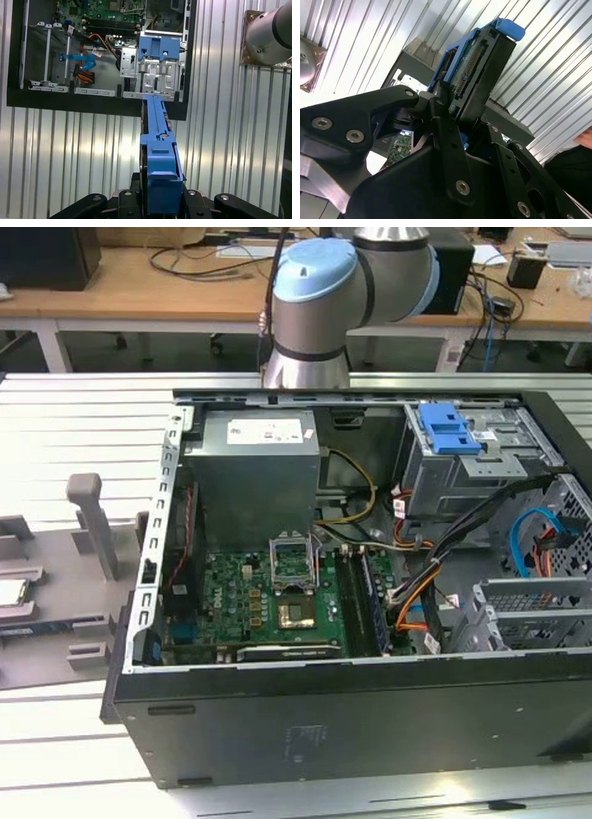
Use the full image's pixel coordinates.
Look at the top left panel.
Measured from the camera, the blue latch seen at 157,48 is 364 mm away.
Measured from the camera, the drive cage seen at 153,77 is 369 mm away.
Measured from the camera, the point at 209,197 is 541 mm away.
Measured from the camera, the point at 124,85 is 387 mm away.
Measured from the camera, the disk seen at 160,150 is 112 mm away.
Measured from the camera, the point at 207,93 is 537 mm away.
